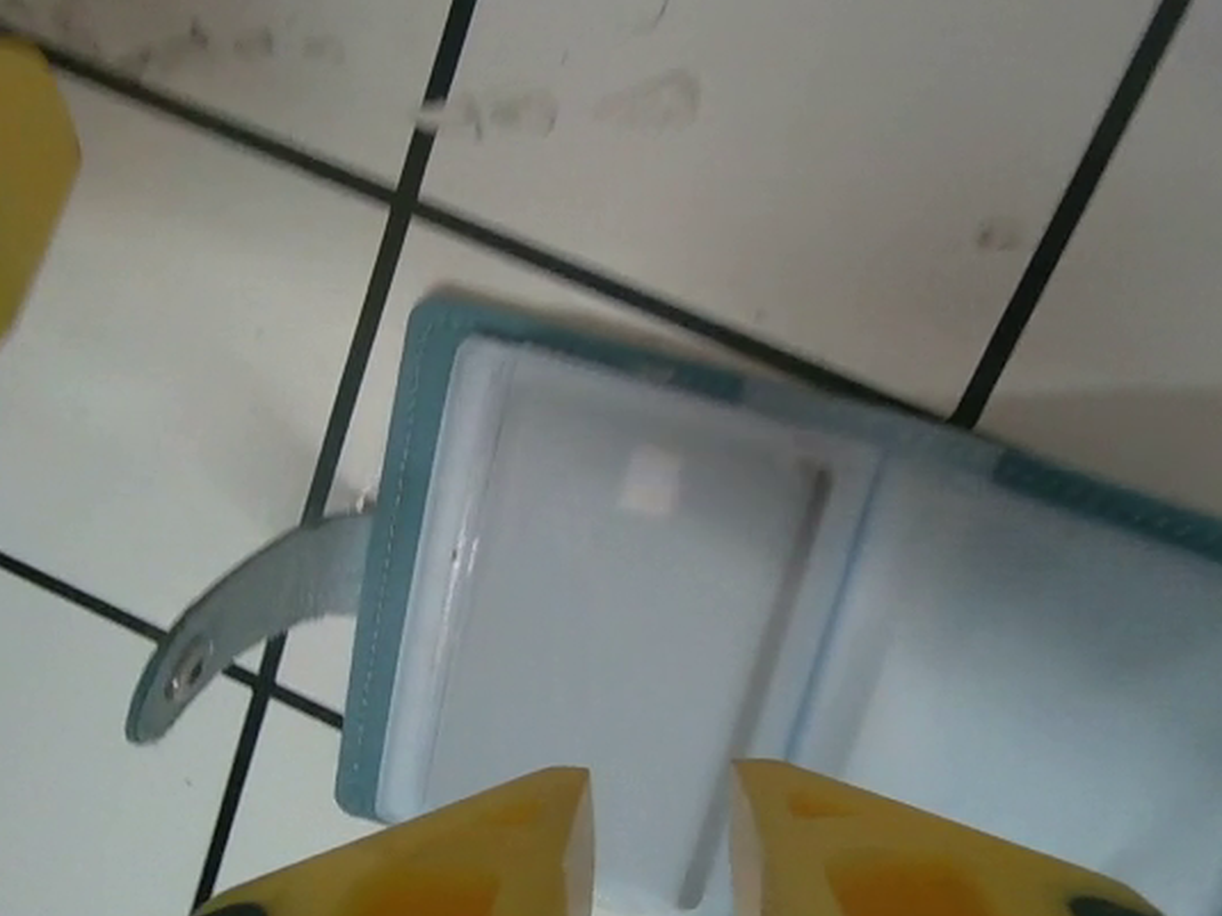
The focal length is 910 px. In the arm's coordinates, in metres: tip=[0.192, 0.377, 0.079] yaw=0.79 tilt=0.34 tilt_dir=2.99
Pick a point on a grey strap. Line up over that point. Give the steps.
Grey strap: pixel (231, 633)
Spot straight below the gripper: (728, 621)
Offset right in the image ≈ -0.078 m
Offset up in the image ≈ 0.000 m
Image right, in the arm's axes = (cos(yaw), sin(yaw)) = (cos(0.79), sin(0.79)) = (0.704, 0.710)
Image up, in the arm's axes = (-sin(yaw), cos(yaw)) = (-0.710, 0.704)
Move = offset right × image right + offset up × image up = -0.078 × (0.704, 0.710) + 0.000 × (-0.710, 0.704) = (-0.055, -0.055) m
Target = tip + move = (0.192, 0.377) + (-0.055, -0.055) = (0.137, 0.322) m
Length of the move = √((-0.055)² + (-0.055)²) = 0.078 m
Lined up to begin with (within 0.02 m)? 0.078 ≥ 0.02, so no
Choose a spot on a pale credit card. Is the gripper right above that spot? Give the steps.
Pale credit card: pixel (597, 608)
Spot straight below the gripper: (728, 621)
Offset right in the image ≈ -0.023 m
Offset up in the image ≈ 0.000 m
Image right, in the arm's axes = (cos(yaw), sin(yaw)) = (cos(0.79), sin(0.79)) = (0.704, 0.710)
Image up, in the arm's axes = (-sin(yaw), cos(yaw)) = (-0.710, 0.704)
Move = offset right × image right + offset up × image up = -0.023 × (0.704, 0.710) + 0.000 × (-0.710, 0.704) = (-0.016, -0.016) m
Target = tip + move = (0.192, 0.377) + (-0.016, -0.016) = (0.176, 0.361) m
Length of the move = √((-0.016)² + (-0.016)²) = 0.023 m
Lined up (within 0.02 m)? 0.023 ≥ 0.02, so no
